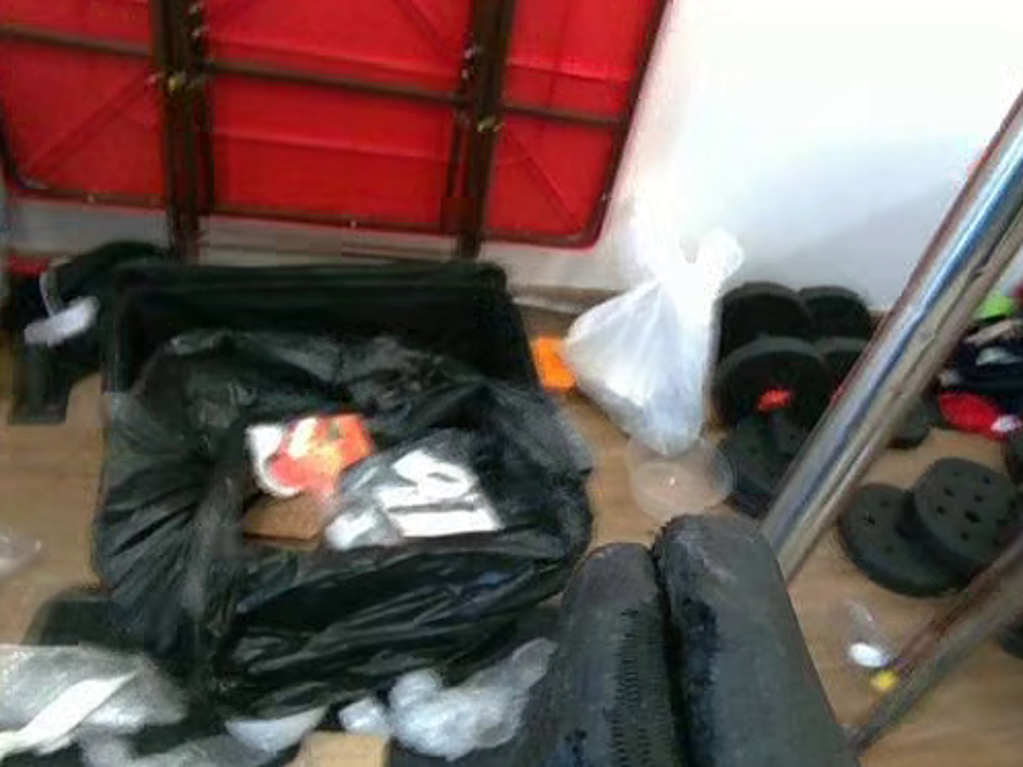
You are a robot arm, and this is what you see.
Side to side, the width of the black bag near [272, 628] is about 46.9 centimeters.
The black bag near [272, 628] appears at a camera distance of 80.2 centimeters.
